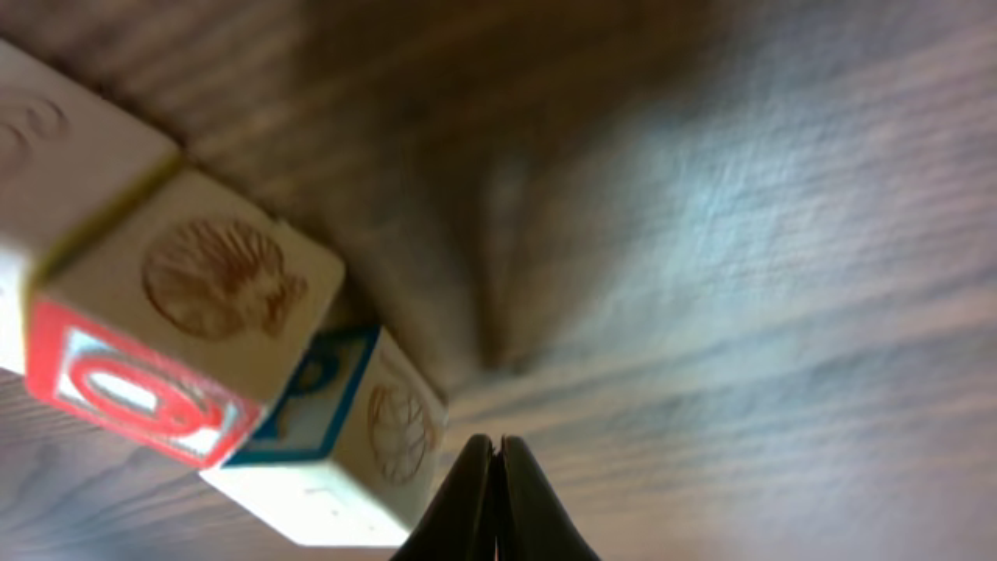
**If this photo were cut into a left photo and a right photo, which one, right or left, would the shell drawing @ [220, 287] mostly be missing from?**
right

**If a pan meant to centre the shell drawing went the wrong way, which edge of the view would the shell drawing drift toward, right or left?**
left

